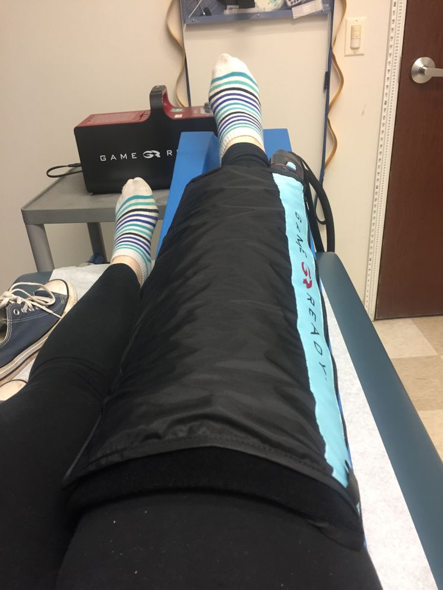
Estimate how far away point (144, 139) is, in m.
1.097
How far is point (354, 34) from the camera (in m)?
1.215
